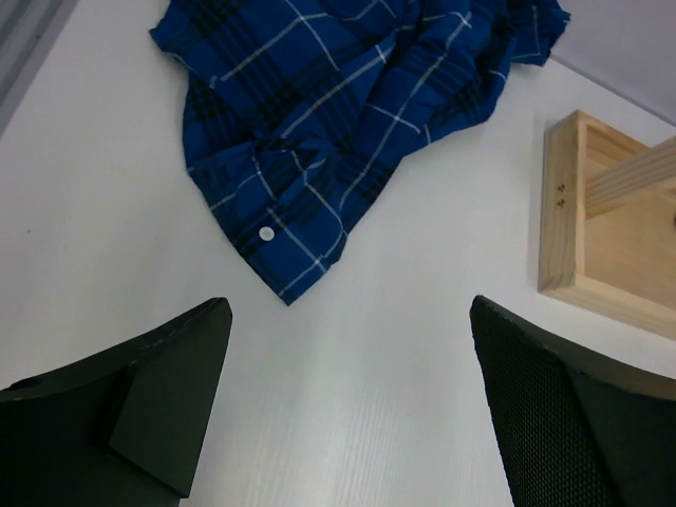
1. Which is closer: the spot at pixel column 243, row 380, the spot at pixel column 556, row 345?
the spot at pixel column 556, row 345
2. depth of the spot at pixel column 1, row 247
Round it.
31 centimeters
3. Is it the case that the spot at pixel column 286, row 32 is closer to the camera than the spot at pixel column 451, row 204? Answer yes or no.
yes
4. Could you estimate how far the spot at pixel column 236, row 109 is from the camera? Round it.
38 centimeters
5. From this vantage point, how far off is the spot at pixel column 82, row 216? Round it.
33 centimeters
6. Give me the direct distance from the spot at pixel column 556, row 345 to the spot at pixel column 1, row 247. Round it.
37 centimeters
